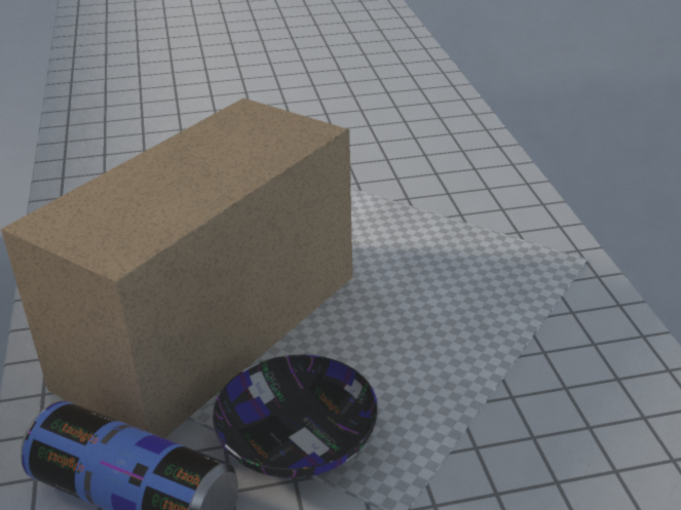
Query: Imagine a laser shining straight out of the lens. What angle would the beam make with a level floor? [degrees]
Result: 34
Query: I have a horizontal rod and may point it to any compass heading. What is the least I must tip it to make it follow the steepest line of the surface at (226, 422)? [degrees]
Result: 49
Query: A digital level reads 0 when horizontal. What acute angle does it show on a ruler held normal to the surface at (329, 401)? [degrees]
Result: 59
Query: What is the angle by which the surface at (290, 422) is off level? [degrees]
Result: 0
